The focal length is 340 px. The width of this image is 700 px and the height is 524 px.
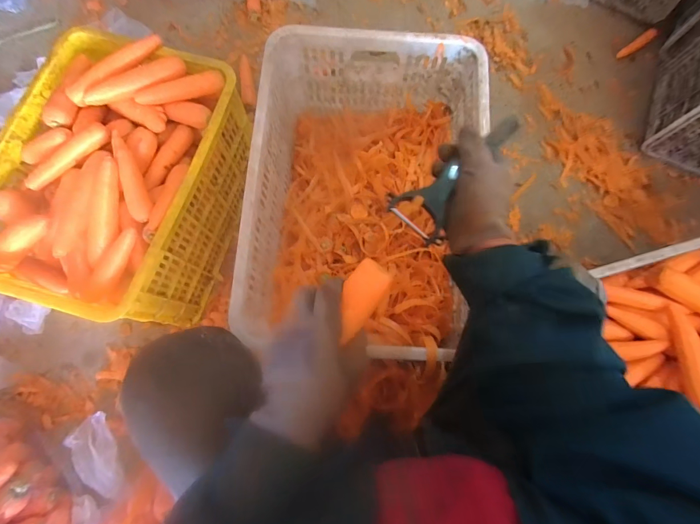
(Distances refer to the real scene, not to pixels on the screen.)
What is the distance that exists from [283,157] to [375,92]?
279 mm

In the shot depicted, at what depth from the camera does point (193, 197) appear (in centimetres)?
68.4

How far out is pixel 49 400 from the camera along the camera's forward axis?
2.683ft

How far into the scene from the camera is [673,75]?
1.04 meters

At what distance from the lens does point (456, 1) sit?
3.828ft

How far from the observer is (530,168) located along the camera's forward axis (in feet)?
3.20

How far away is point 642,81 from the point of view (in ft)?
3.61

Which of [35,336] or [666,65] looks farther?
[666,65]

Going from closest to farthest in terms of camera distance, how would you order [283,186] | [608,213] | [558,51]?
[283,186], [608,213], [558,51]

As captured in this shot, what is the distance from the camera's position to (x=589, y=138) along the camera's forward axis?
1.02m

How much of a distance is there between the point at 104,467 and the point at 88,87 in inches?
31.57

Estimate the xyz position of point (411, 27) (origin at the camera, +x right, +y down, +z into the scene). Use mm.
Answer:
(211, -811, 1186)

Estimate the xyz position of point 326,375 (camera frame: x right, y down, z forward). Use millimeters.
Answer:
(-20, 95, 288)

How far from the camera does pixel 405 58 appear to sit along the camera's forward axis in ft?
2.43

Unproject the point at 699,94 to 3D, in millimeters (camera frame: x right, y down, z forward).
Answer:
(923, -444, 906)

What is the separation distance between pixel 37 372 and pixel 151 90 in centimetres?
74.2

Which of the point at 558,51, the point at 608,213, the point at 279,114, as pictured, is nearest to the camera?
the point at 279,114

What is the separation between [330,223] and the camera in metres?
0.78

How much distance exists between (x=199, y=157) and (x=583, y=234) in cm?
99.1

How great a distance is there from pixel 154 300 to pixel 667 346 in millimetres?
988

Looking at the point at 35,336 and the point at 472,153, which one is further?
the point at 35,336

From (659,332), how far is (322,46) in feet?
2.91

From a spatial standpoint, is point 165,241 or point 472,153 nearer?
point 472,153
